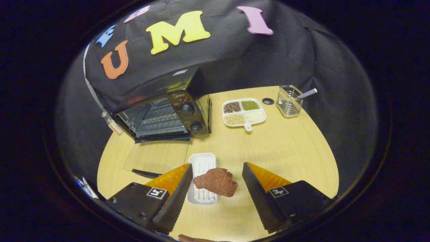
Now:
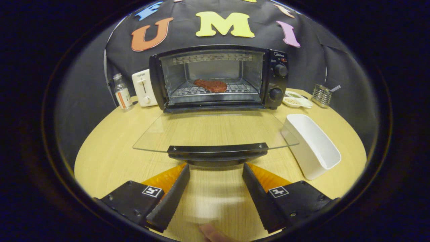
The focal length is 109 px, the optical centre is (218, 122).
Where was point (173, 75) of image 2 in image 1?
[133, 116]
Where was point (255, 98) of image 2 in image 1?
[184, 130]
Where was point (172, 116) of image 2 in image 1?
[142, 143]
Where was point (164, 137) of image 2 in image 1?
[139, 159]
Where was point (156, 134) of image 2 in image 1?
[135, 157]
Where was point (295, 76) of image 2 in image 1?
[272, 68]
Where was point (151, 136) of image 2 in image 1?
[134, 158]
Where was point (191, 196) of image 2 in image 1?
hidden
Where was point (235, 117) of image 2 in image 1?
[174, 144]
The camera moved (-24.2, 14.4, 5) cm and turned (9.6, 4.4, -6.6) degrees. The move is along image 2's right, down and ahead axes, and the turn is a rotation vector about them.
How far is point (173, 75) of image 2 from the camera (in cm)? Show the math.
Same point in image 1: (133, 116)
Lens distortion: too large to triangulate
Depth ≈ 27.9 cm
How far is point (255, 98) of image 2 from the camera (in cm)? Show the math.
Same point in image 1: (184, 130)
Lens distortion: too large to triangulate
Depth ≈ 27.4 cm
